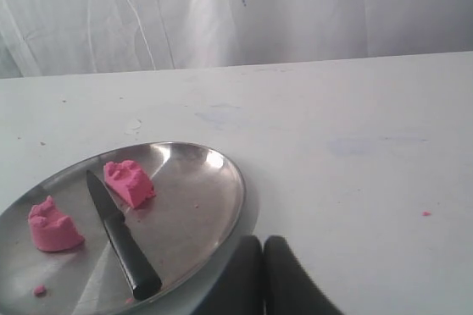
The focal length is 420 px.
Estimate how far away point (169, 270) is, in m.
0.349
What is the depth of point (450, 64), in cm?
63.8
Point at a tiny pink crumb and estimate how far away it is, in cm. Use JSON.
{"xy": [39, 290], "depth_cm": 34.7}
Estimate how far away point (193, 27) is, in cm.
83.2
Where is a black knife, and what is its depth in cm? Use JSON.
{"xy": [142, 278], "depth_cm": 31.0}
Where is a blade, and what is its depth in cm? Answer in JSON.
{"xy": [107, 208], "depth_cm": 40.7}
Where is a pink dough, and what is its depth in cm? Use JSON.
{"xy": [54, 233], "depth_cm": 37.7}
